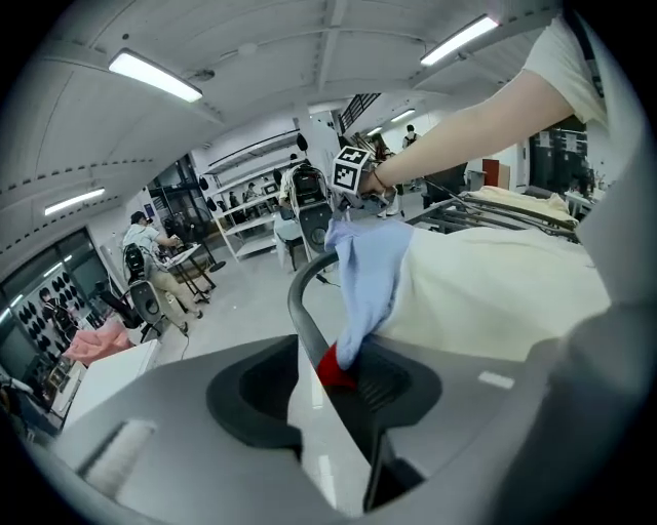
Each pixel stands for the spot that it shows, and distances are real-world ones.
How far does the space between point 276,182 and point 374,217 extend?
2.069 metres

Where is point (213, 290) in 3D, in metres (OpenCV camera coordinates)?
(-1.804, 0.515, 2.198)

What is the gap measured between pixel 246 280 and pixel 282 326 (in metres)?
1.241

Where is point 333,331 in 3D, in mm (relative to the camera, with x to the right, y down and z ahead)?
(77, 572, 1150)

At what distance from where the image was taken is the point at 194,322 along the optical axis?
1.590 meters

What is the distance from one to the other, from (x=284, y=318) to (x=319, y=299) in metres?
0.380

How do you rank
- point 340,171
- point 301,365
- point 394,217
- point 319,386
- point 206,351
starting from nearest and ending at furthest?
point 340,171 → point 319,386 → point 301,365 → point 206,351 → point 394,217

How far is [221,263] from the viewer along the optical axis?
10.275 ft

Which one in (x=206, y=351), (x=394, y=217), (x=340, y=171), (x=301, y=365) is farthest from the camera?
(x=394, y=217)

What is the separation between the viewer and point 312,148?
2553mm

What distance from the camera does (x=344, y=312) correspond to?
1292 mm

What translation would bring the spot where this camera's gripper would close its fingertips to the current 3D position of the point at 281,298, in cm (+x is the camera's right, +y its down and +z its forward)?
(-46.7, 38.5, 153.9)

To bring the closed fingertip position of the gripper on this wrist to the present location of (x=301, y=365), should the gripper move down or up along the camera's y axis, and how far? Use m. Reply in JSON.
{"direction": "down", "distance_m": 0.694}

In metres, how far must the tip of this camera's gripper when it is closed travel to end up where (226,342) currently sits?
1.653

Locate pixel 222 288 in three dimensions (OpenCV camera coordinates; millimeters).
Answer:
(-1603, 466, 2184)

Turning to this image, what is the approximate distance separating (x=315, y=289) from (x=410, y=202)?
3.237 meters

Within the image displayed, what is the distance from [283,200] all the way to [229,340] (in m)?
1.485

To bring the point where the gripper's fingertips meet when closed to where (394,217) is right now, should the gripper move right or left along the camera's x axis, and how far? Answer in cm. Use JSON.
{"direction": "right", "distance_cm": 140.3}

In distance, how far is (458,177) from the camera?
56.01 inches

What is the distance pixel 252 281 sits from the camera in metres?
2.150

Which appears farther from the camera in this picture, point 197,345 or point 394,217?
point 394,217

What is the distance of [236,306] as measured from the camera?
172.2 centimetres

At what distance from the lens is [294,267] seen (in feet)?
6.734

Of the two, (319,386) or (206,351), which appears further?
(206,351)

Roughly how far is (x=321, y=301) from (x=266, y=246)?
1.907 m

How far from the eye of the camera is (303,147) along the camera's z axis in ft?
6.828

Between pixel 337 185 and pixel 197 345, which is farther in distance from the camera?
pixel 197 345
